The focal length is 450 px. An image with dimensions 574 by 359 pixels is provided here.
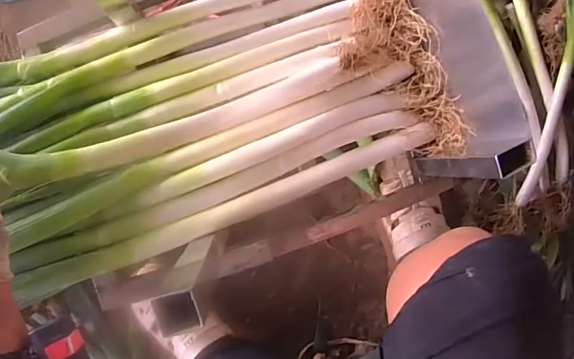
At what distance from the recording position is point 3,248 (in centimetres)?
30.6

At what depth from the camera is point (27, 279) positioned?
0.367 metres

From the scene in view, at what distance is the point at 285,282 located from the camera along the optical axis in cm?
64.8

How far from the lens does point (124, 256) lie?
404 mm

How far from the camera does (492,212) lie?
2.209ft

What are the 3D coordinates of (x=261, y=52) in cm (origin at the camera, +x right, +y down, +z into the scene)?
(-2.3, -12.2, 42.5)

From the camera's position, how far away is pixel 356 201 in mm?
655

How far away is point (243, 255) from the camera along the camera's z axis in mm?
447

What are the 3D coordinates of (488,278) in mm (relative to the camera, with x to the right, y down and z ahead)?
(118, 58, 238)

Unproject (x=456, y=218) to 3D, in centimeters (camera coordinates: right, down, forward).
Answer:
(26.3, 6.3, 66.2)

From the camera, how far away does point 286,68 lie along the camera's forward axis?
0.424 metres

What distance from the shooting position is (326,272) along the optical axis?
0.654 metres
